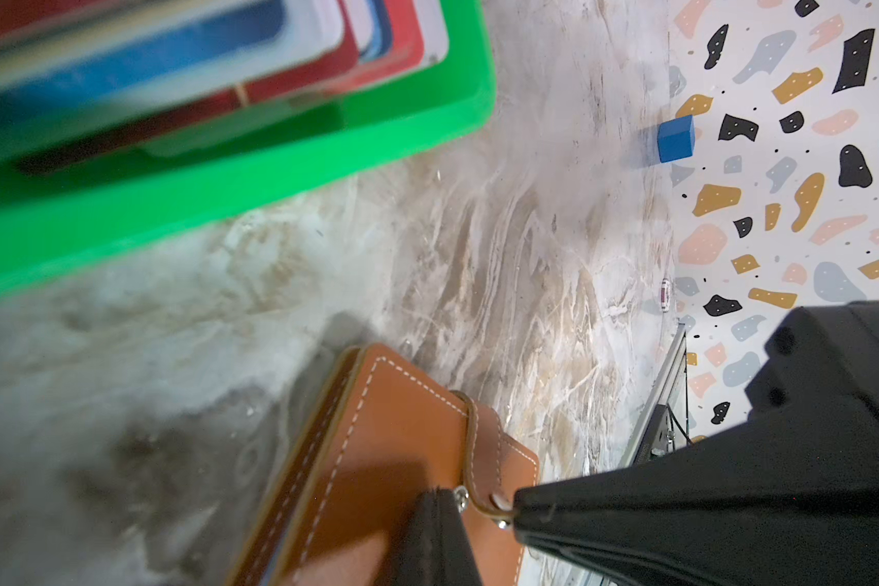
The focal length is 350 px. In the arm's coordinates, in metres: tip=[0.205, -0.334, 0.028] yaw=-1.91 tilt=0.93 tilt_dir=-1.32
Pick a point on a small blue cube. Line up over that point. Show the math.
Small blue cube: at (675, 136)
Spot straight below the gripper: (384, 492)
Error right in the picture ≈ 0.383 m
Error up in the picture ≈ 0.232 m
Picture right, in the arm's axes = (cos(yaw), sin(yaw)) = (cos(-1.91), sin(-1.91)) = (-0.333, -0.943)
Picture up, in the arm's axes = (-sin(yaw), cos(yaw)) = (0.943, -0.333)
Move = error right × picture right + error up × picture up = 0.383 × (-0.333, -0.943) + 0.232 × (0.943, -0.333) = (0.091, -0.438) m
Goal = tip + move = (0.205, -0.334) + (0.091, -0.438) = (0.296, -0.772) m
Distance to move = √(0.091² + (-0.438)²) = 0.447 m
Lined up before moving (within 0.02 m)? 0.447 ≥ 0.02, so no
